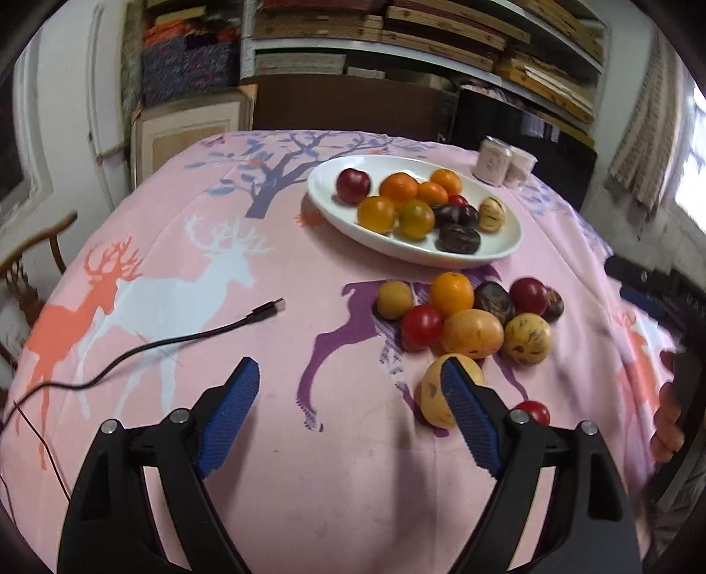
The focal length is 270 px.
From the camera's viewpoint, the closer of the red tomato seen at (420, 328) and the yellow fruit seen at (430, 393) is the yellow fruit.
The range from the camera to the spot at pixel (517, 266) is 271 mm.
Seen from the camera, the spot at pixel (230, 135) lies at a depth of 510 mm.
